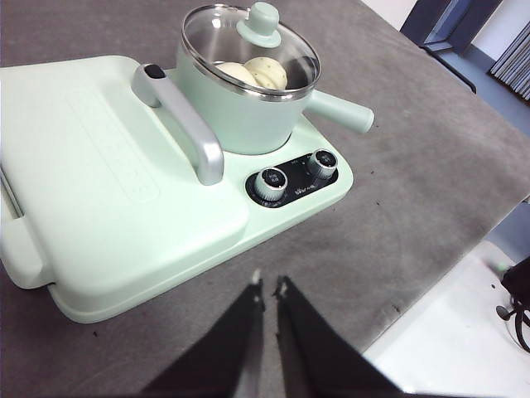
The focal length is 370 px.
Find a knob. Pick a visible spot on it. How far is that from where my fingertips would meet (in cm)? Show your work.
Where the fingertips would meet: at (274, 289), depth ≈ 12.3 cm
Knob: at (271, 180), depth ≈ 39.8 cm
Forward = object depth − fingertip depth = 39.8 − 12.3 = 27.5 cm
Right of the fingertips ≈ -0.1 cm
Down from the fingertips ≈ -5.0 cm
Total distance = √(forward² + right² + down²) = √(27.5² + (-0.1)² + (-5.0)²) = 28.0 cm
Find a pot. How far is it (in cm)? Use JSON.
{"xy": [252, 114], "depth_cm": 38.3}
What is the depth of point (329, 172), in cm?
44.0
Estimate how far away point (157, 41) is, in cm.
60.4
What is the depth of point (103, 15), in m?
0.600
